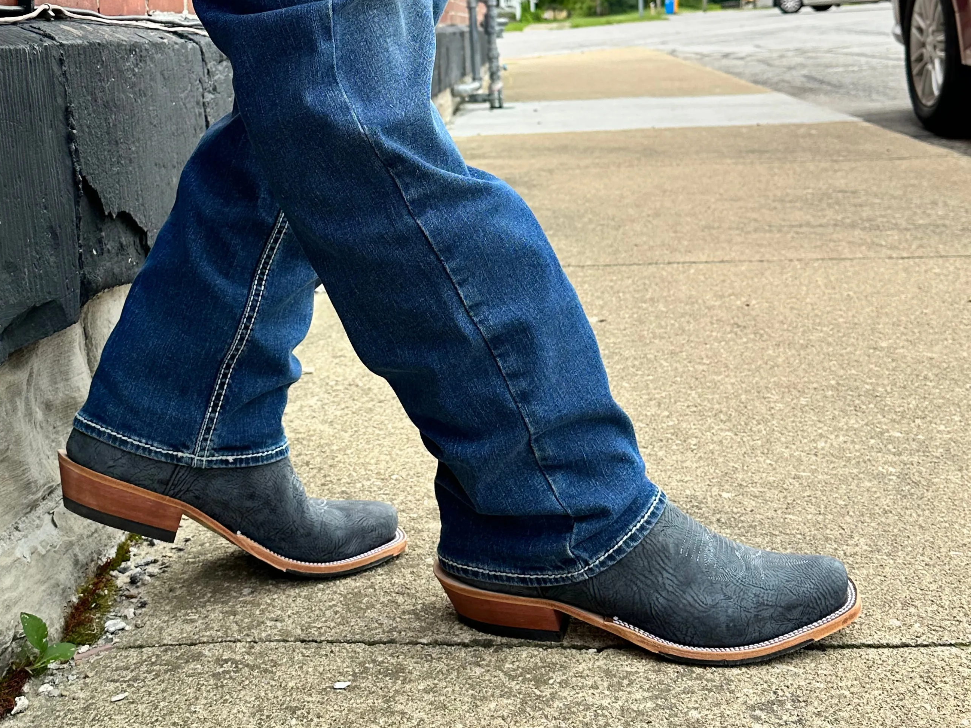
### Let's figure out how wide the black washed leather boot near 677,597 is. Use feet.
Probably around 0.4 feet.

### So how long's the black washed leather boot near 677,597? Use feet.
I'd guess 1.0 feet.

